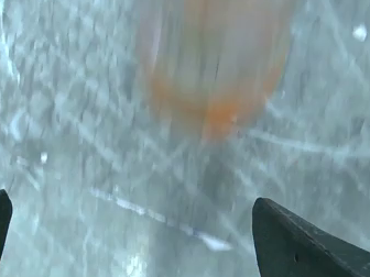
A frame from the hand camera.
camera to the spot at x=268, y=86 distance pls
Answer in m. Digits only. 0.313
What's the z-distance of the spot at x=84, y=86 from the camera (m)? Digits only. 0.325
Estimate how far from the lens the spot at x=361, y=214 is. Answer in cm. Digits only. 29.0
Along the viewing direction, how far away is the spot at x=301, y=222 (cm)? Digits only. 12.2
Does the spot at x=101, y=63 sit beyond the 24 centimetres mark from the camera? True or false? True.
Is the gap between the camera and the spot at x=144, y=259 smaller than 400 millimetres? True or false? True.
